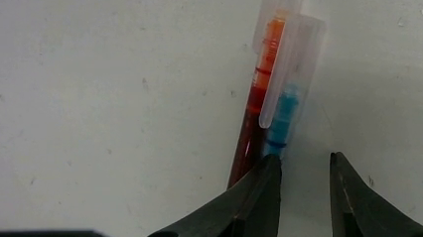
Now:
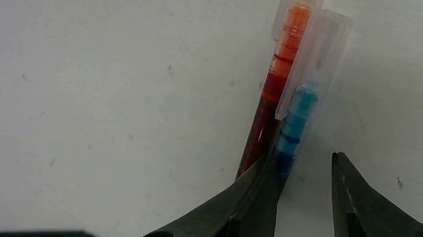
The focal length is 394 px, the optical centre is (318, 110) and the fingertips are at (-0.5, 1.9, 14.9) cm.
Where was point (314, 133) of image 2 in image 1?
[297, 136]
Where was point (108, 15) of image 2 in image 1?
[81, 33]
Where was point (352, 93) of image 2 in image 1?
[327, 96]
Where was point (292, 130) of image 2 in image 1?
[276, 135]
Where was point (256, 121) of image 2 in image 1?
[243, 135]
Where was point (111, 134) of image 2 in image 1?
[91, 149]
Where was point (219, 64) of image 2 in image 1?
[196, 77]
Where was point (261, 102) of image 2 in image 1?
[246, 116]
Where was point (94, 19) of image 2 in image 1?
[68, 37]
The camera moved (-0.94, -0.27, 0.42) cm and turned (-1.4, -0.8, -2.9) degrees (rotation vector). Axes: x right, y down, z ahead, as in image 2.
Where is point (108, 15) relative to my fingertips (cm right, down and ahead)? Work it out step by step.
Match in image 1: (81, 33)
Lens distortion: small
With the camera's turn undone = (81, 33) rotated by (1.4, 0.8, 2.9) degrees = (92, 12)
Disparity in x = 92 - 108 = -16 px
Pixels from centre = 92 - 318 = -226 px
Depth = (focal length * move right - pixels from centre * move ahead) / disparity = (394 * (-0.94) - (-226) * 0.42) / (-16) = (-370.36 - (-94.92)) / (-16) = -275.44 / (-16) = 17.2 cm
Right of the camera = (x - centre x) * depth / focal length = (108 - 318) * 17.2 / 394 = -9.2 cm
Down from the camera = (y - centre y) * depth / focal length = (15 - 110) * 17.2 / 394 = -4.1 cm
From the fingertips = (right, down, depth) - fingertips = (-9.2, -4.1, 17.2) - (-0.5, 1.9, 14.9) = (-8.7, -6.0, 2.3) cm
Would closing now pinch that exact spot? no
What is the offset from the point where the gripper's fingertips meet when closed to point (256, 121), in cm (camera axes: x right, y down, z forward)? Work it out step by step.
Match in image 1: (243, 135)
Lens distortion: small
With the camera's turn undone = (243, 135) rotated by (1.4, 0.8, 2.9) degrees = (248, 122)
Disparity in x = 248 - 256 = -8 px, too small to triangulate
Depth: about 15.3 cm
Right of the camera = (x - centre x) * depth / focal length = (256 - 318) * 15.3 / 394 = -2.4 cm
Down from the camera = (y - centre y) * depth / focal length = (121 - 110) * 15.3 / 394 = 0.4 cm
From the fingertips = (right, down, depth) - fingertips = (-2.4, 0.4, 15.3) - (-0.5, 1.9, 14.9) = (-1.9, -1.5, 0.4) cm
Would closing now pinch that exact spot? maybe
